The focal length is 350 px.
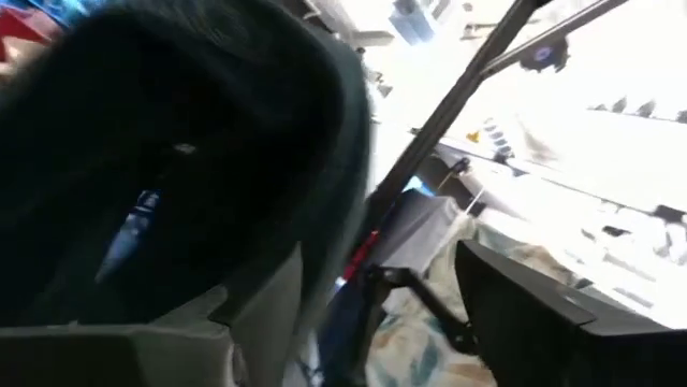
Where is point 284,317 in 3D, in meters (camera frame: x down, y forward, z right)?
(0.030, 0.087, -0.015)

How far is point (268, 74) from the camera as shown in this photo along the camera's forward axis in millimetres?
152

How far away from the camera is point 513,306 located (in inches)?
2.93

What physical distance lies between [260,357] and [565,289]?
6.4cm

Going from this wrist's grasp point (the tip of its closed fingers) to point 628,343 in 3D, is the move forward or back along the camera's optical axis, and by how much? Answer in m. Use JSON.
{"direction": "back", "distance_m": 0.062}

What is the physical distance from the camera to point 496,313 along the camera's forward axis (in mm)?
82

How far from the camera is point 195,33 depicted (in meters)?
0.146

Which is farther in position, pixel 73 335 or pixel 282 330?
pixel 282 330

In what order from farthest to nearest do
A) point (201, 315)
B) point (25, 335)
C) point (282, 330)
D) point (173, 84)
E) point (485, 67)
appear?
point (485, 67) > point (173, 84) > point (282, 330) > point (201, 315) > point (25, 335)

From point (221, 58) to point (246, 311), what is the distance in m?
0.124

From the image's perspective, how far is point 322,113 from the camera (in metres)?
0.146

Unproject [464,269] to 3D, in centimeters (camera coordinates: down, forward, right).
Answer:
(2.1, 9.8, 3.3)

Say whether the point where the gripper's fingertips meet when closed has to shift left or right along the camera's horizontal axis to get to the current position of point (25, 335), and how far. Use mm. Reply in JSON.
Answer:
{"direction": "left", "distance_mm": 43}

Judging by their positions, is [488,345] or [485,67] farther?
[485,67]

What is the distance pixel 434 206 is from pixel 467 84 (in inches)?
83.47

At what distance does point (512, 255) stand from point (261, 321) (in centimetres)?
239.5

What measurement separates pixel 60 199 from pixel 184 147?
60 mm

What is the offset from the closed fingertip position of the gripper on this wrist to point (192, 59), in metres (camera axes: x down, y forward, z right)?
(-0.079, 0.041, -0.077)

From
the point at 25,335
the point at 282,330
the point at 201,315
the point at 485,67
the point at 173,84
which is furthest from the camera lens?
the point at 485,67

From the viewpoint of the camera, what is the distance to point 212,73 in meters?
0.152

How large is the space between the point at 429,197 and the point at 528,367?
282.1cm

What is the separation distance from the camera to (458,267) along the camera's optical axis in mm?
102

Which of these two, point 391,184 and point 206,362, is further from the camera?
point 391,184

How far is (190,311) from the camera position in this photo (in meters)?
0.063

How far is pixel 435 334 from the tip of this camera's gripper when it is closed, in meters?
2.274

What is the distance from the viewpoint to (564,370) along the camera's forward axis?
0.197 feet

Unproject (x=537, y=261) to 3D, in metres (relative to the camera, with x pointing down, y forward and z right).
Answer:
(0.392, 2.088, 1.153)
